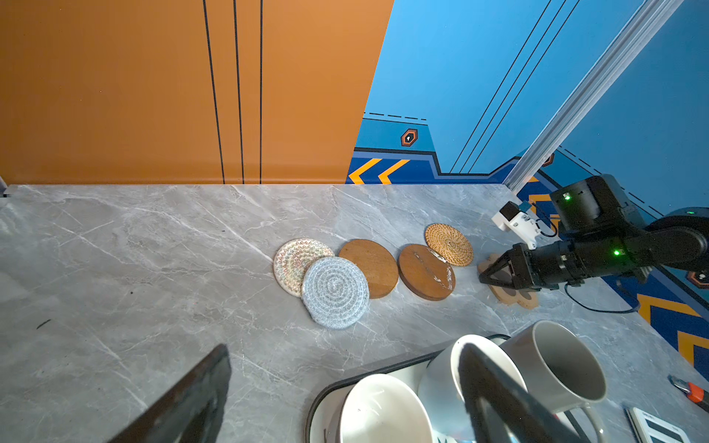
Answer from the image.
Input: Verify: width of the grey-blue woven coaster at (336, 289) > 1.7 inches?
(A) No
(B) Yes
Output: B
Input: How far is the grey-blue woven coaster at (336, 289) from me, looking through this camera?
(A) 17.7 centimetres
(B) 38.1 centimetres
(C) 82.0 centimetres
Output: B
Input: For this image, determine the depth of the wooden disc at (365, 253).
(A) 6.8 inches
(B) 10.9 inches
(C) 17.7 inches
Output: C
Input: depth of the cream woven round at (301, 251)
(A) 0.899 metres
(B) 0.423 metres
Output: B
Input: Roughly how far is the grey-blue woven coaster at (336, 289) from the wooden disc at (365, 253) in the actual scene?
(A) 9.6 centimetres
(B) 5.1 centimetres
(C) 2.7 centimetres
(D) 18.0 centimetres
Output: A
